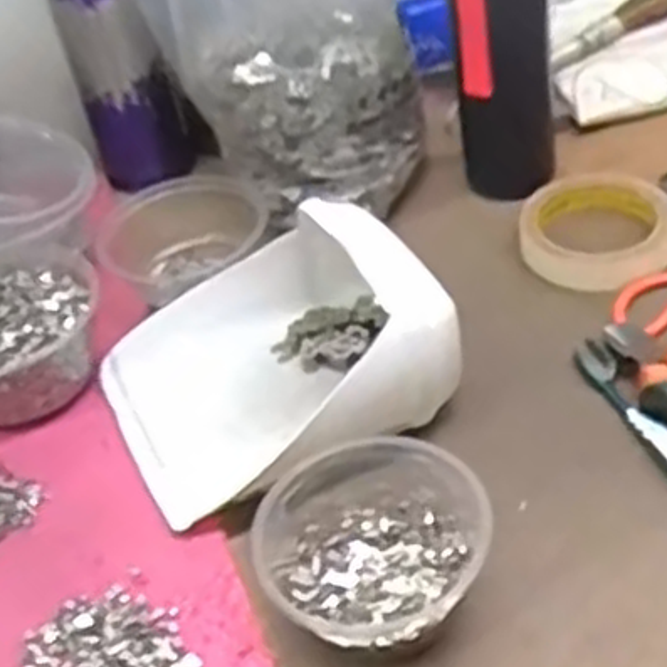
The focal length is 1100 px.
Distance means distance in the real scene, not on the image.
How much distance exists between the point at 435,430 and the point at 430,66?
0.356m

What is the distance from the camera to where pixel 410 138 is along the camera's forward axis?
734mm

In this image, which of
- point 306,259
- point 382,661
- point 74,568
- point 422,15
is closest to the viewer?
point 382,661

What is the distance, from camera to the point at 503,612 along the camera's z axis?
51.5 cm

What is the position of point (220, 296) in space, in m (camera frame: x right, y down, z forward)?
(-0.066, -0.022, 0.651)

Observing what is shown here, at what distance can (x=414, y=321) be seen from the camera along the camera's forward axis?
1.791 ft

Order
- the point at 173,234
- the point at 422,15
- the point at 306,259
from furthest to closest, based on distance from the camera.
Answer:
the point at 422,15 → the point at 173,234 → the point at 306,259

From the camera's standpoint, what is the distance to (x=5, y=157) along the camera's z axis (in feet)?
2.600

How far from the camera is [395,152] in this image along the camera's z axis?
2.356 ft

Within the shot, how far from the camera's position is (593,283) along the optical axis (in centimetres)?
66.7

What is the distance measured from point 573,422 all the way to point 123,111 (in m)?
0.401

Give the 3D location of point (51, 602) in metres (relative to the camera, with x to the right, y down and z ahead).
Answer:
(-0.135, 0.129, 0.544)

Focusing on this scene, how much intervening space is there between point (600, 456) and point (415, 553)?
0.114 metres

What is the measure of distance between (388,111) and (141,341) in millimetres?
215

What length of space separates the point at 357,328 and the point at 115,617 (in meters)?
0.209

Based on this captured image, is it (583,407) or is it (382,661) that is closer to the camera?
(382,661)

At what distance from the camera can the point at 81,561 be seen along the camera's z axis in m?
0.556

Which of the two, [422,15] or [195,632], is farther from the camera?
[422,15]

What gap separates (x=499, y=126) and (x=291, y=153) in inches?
5.55

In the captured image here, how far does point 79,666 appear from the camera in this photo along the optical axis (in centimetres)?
51.5

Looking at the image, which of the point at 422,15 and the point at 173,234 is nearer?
the point at 173,234

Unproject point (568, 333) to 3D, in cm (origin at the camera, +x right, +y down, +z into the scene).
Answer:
(13.8, 0.0, 63.8)

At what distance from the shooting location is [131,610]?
20.87 inches
